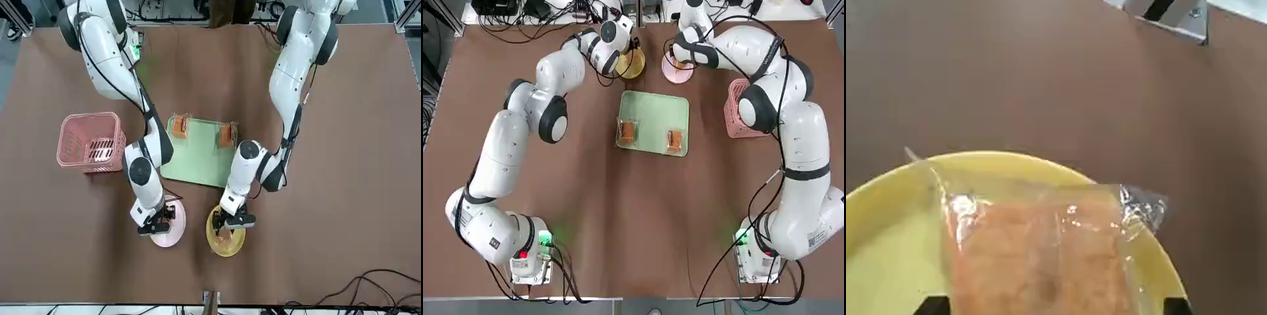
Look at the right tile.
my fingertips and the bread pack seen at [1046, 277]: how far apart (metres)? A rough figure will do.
0.02 metres
